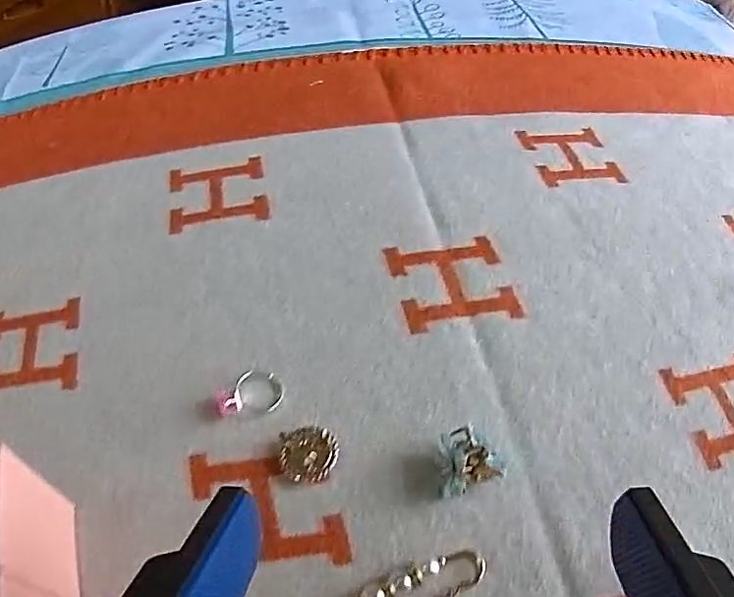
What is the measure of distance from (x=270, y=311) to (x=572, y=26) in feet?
1.037

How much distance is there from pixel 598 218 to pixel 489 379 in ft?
0.342

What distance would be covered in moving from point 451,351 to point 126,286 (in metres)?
0.134

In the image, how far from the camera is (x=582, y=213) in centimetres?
26.2

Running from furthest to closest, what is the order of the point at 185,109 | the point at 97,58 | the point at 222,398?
the point at 97,58 > the point at 185,109 > the point at 222,398

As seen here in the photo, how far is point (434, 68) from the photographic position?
0.335 meters

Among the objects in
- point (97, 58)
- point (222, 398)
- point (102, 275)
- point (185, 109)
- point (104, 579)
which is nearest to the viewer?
point (104, 579)

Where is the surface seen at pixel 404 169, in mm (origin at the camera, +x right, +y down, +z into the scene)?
(17, -60, 279)

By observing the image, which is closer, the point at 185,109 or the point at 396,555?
the point at 396,555

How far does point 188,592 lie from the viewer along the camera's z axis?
0.082m

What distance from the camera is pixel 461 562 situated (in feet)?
0.554

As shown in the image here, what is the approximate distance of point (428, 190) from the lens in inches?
10.62

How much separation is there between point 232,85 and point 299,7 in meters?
0.113

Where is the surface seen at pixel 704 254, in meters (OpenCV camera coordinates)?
(0.155, -0.023, 0.249)

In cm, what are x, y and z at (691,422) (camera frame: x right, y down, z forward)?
(11.9, 4.4, 19.6)

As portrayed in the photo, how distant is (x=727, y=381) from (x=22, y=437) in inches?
10.69

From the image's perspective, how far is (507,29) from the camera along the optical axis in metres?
0.376

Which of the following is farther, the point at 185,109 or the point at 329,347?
the point at 185,109

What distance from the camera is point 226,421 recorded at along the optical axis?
20.0 centimetres

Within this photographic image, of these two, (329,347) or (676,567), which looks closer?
(676,567)

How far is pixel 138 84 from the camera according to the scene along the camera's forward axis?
0.331m

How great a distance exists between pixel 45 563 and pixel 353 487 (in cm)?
10.0

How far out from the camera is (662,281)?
23.8 centimetres
